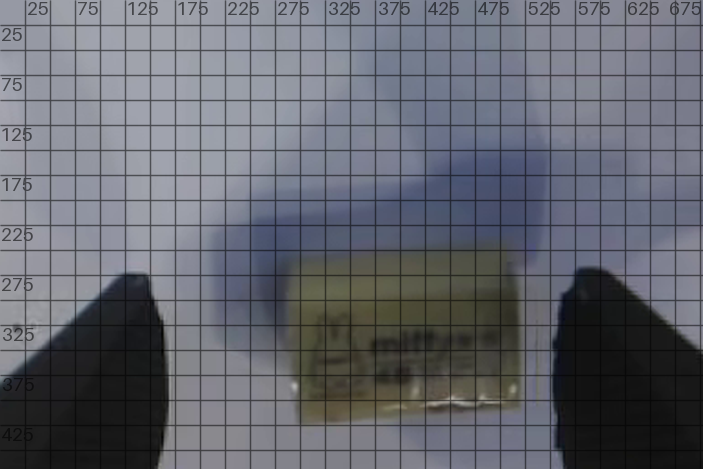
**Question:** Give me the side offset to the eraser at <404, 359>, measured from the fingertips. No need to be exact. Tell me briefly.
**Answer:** Should be 6 mm to the right.

